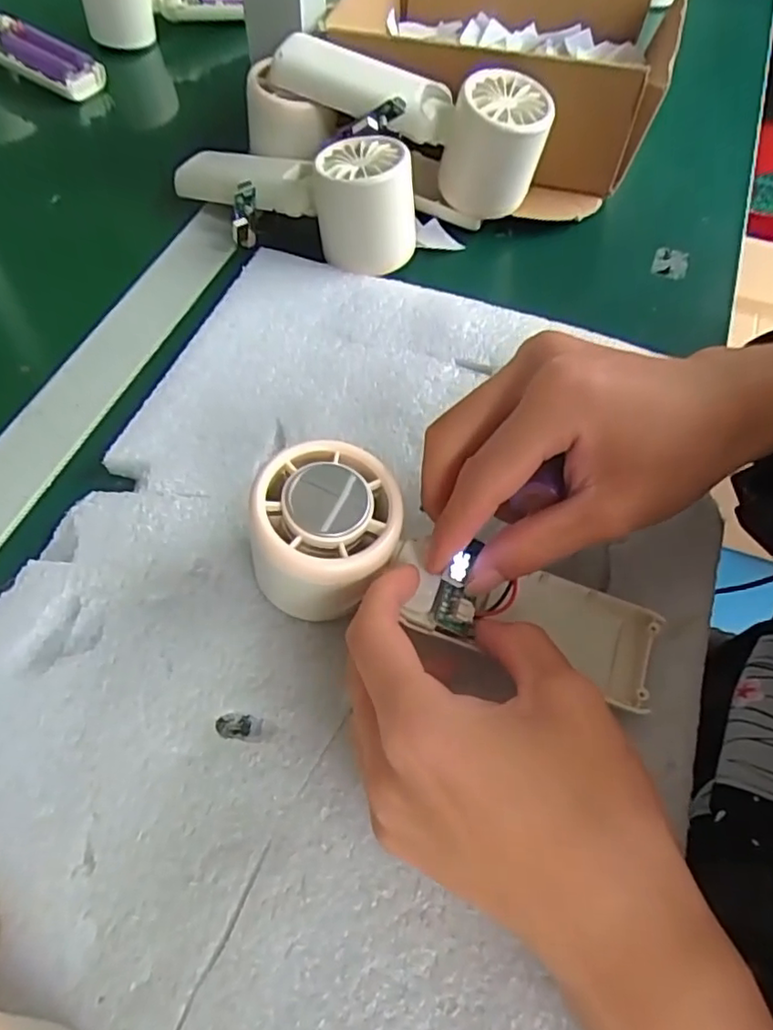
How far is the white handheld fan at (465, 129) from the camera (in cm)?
37.0
